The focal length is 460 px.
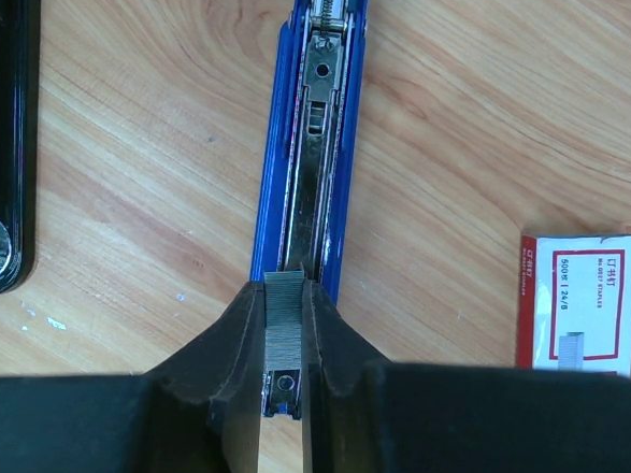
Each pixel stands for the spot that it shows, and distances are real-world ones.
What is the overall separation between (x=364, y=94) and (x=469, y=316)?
9.9 centimetres

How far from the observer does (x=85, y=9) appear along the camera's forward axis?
169 millimetres

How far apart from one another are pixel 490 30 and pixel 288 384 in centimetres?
15.1

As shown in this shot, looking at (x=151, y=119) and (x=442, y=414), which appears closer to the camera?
(x=442, y=414)

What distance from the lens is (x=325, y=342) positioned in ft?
0.311

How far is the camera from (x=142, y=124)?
0.176 meters

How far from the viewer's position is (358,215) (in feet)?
0.611

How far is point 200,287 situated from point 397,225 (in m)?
0.083

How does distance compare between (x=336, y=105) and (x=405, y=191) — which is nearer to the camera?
(x=336, y=105)

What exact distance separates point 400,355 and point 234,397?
0.143 metres

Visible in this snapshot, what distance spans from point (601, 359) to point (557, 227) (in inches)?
2.11

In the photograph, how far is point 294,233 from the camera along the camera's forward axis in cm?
15.7

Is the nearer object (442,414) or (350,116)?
(442,414)

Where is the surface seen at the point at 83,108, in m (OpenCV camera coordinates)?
(-0.091, -0.050, 0.174)

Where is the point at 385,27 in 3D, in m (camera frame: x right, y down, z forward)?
(0.026, -0.080, 0.178)

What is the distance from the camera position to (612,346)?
0.185 metres

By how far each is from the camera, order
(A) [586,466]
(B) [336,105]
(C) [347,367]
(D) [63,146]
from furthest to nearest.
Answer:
(D) [63,146], (B) [336,105], (C) [347,367], (A) [586,466]

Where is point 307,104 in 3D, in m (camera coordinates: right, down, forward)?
(-0.003, -0.043, 0.152)

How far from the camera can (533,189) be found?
0.623 feet

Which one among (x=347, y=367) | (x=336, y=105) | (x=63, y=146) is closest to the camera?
(x=347, y=367)

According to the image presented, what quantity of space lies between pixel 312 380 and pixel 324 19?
0.120 m

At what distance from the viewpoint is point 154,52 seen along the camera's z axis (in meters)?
0.173

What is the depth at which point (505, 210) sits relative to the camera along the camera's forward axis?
190 mm
